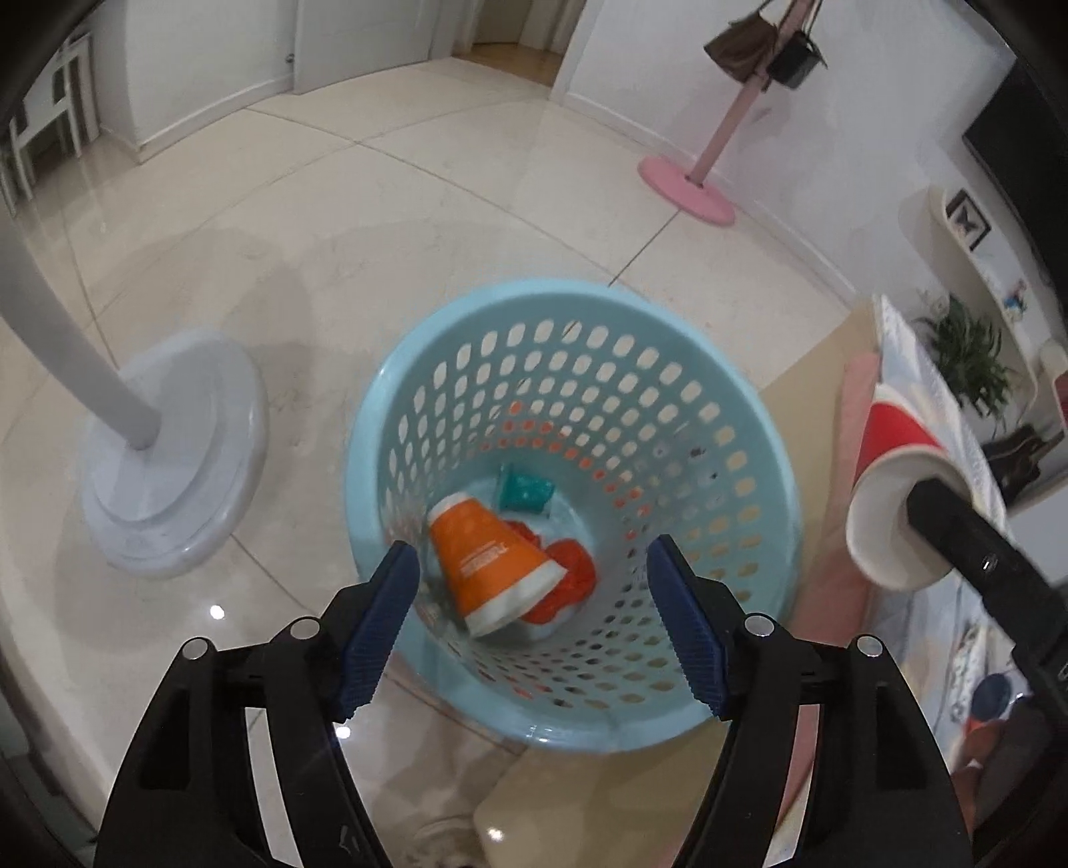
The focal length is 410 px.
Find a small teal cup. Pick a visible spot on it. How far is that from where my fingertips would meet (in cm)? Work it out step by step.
Where the fingertips would meet: at (534, 549), depth ~ 13.1 cm
Small teal cup: at (524, 491), depth ~ 42.4 cm
Ahead = object depth - fingertip depth = 42.4 - 13.1 = 29.3 cm
Right of the fingertips ~ -1.1 cm
Down from the fingertips ~ 1.6 cm
Straight-line distance = sqrt(ahead**2 + right**2 + down**2) = sqrt(29.3**2 + (-1.1)**2 + 1.6**2) = 29.4 cm
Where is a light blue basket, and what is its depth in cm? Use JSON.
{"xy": [708, 428], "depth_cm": 29.1}
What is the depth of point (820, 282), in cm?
118.8
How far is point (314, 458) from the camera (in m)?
0.483
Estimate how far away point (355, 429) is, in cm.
17.8
